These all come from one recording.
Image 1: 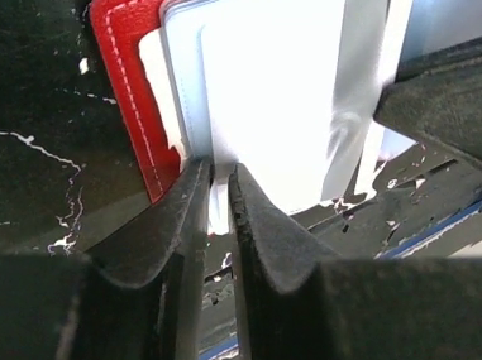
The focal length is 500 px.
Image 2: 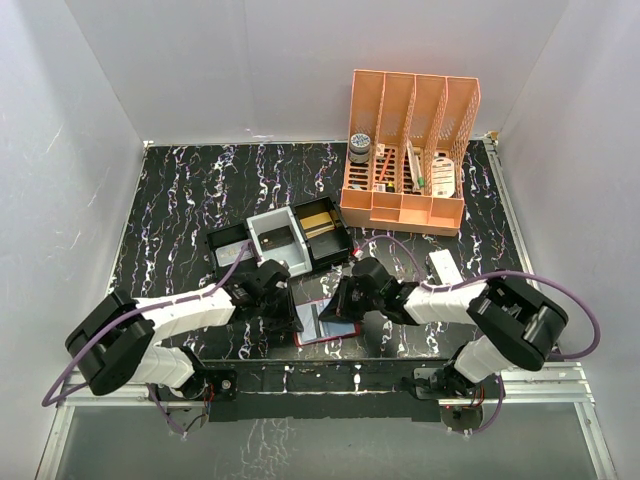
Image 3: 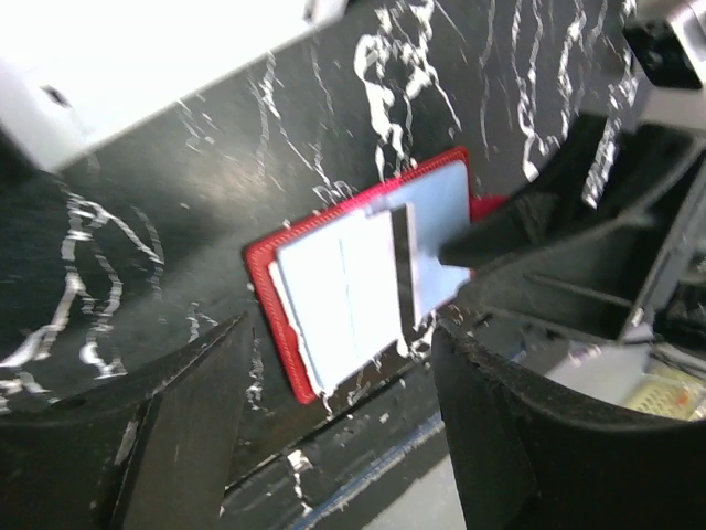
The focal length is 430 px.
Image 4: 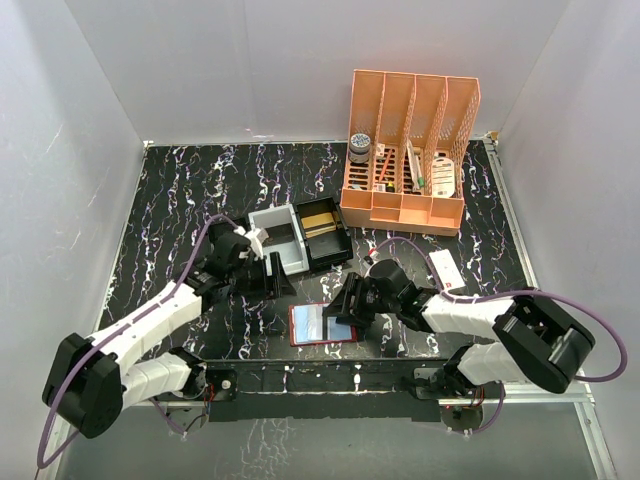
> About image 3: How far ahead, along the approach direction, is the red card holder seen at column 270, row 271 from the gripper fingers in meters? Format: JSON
{"result_m": 0.053}
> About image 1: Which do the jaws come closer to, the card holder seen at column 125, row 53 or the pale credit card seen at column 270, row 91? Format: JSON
{"result": "pale credit card"}
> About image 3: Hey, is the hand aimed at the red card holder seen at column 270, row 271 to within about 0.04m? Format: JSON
{"result": false}
